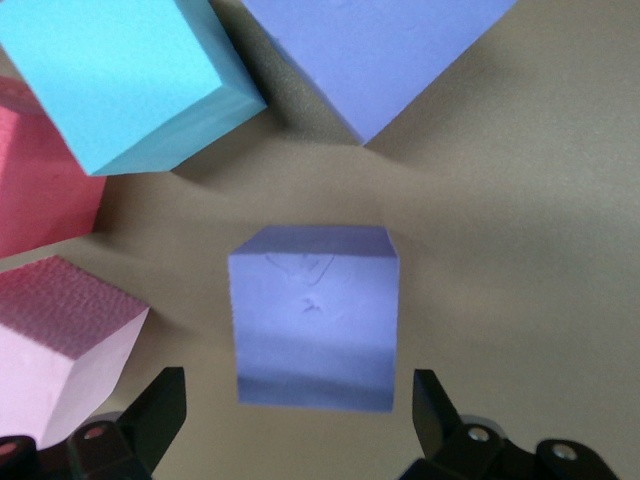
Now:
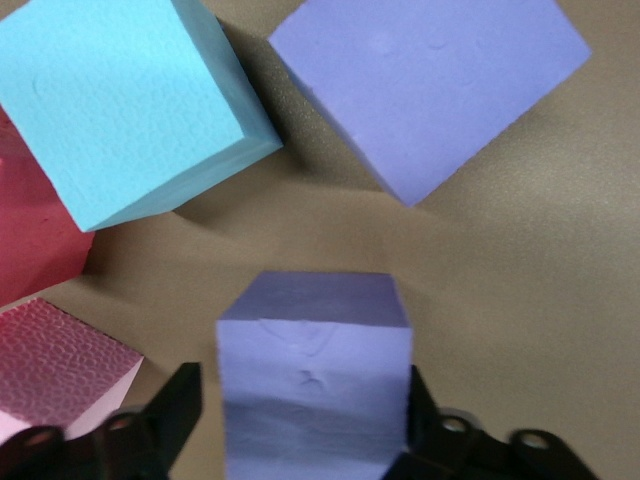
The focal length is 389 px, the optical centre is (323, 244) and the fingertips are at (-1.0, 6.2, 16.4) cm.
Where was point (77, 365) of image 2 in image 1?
[90, 309]
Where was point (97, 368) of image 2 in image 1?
[108, 312]
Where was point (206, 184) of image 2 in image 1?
[199, 142]
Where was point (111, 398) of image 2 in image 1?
[121, 337]
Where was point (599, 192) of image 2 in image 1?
[559, 139]
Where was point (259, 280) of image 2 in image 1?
[261, 232]
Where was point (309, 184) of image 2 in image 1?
[292, 141]
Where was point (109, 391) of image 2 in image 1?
[119, 331]
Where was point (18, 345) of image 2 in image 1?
[38, 291]
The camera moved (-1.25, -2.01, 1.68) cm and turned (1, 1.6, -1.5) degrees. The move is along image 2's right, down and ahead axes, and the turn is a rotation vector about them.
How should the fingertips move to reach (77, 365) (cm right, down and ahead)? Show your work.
Same point in image 1: (90, 309)
Lens distortion: small
With the camera's turn undone = (90, 309) rotated by (-1, -1.6, 1.5) degrees = (73, 311)
Shift in y = 311 - 365 = -54 px
Pixels from centre = 311 - 244 = 67 px
Depth = (focal length * move down - pixels from centre * move ahead) / shift = (389 * (-2.01) - 67 * 1.68) / (-54) = (-781.89 - 112.56) / (-54) = -894.45 / (-54) = 16.6 cm
Right of the camera = (x - centre x) * depth / focal length = (77 - 323) * 16.6 / 389 = -10.5 cm
Down from the camera = (y - centre y) * depth / focal length = (365 - 244) * 16.6 / 389 = 5.2 cm
From the fingertips = (right, down, depth) - fingertips = (-10.5, 5.2, 16.6) - (-1.0, 6.2, 16.4) = (-9.5, -1.0, 0.2) cm
Between the fingers? no
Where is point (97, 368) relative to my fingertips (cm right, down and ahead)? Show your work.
Same point in image 1: (108, 312)
Lens distortion: small
With the camera's turn undone = (108, 312) rotated by (-1, -1.6, 1.5) degrees = (91, 314)
Shift in y = 314 - 368 = -54 px
Pixels from centre = 314 - 244 = 70 px
Depth = (focal length * move down - pixels from centre * move ahead) / shift = (389 * (-2.01) - 70 * 1.68) / (-54) = (-781.89 - 117.6) / (-54) = -899.49 / (-54) = 16.7 cm
Right of the camera = (x - centre x) * depth / focal length = (97 - 323) * 16.7 / 389 = -9.7 cm
Down from the camera = (y - centre y) * depth / focal length = (368 - 244) * 16.7 / 389 = 5.3 cm
From the fingertips = (right, down, depth) - fingertips = (-9.7, 5.3, 16.7) - (-1.0, 6.2, 16.4) = (-8.7, -0.9, 0.3) cm
Between the fingers? no
